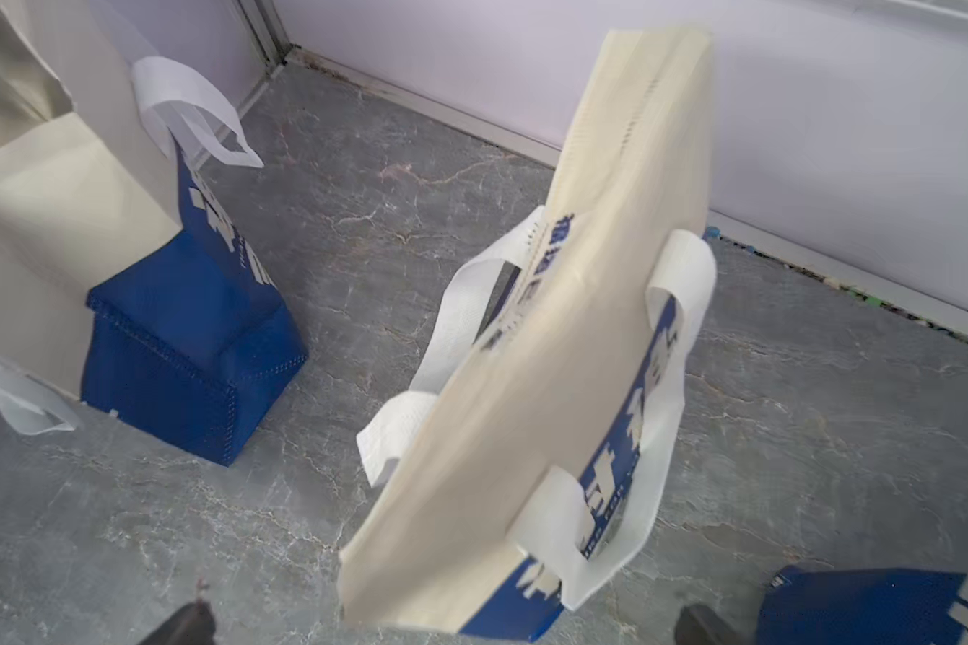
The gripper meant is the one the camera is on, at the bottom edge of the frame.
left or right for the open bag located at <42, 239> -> Compared with the jaws, the open bag located at <42, 239> is off to the left.
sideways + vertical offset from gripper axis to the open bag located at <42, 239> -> The sideways and vertical offset from the gripper's axis to the open bag located at <42, 239> is 0.181 metres left and 0.036 metres up.
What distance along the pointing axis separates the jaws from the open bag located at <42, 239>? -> The approach depth from the fingertips to the open bag located at <42, 239> is about 0.154 metres.
